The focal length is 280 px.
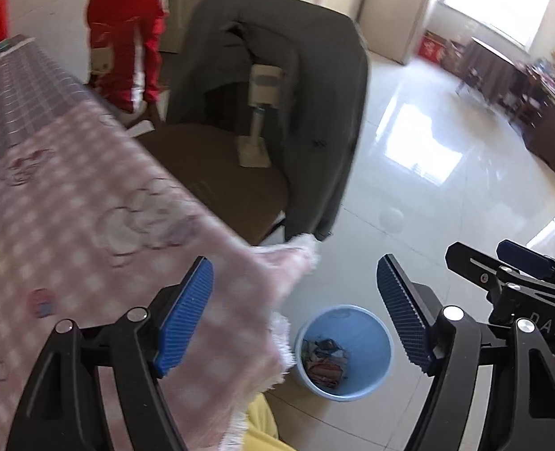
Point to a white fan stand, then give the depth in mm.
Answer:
(256, 123), 623 mm

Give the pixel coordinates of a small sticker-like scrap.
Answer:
(40, 301)

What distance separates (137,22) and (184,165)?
48.1 cm

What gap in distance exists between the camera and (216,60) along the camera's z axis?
23.19 inches

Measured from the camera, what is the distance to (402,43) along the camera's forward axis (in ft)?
7.82

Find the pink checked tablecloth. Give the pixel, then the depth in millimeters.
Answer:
(71, 199), 183 millimeters

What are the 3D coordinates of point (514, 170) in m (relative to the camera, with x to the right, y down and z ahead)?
(2.000, -0.387, 1.660)

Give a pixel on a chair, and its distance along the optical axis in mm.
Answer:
(316, 92), 475 mm

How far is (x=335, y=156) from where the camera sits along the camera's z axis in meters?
0.52

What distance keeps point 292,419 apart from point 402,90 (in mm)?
2501

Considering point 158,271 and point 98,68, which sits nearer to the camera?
point 158,271

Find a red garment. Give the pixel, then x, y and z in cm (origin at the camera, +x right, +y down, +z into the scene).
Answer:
(129, 43), at (-46.3, -52.3, 60.3)

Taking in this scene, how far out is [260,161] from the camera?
675 millimetres

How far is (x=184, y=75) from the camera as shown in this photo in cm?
64.1

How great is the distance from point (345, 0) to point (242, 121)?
2451mm

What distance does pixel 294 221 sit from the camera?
0.69 meters

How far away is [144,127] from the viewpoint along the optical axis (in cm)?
85.1

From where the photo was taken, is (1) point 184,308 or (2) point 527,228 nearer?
(1) point 184,308

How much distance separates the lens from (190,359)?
13.9 cm

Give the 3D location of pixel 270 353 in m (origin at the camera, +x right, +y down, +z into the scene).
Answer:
(-0.005, 0.078, 0.155)

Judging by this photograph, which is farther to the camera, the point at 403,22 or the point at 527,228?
the point at 403,22

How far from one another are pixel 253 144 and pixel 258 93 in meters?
0.16

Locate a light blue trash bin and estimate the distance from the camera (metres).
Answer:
(376, 348), 0.650 metres
